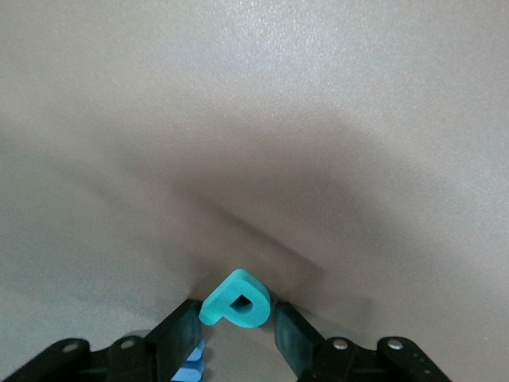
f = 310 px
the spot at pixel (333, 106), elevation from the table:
0 mm
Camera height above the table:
126 mm
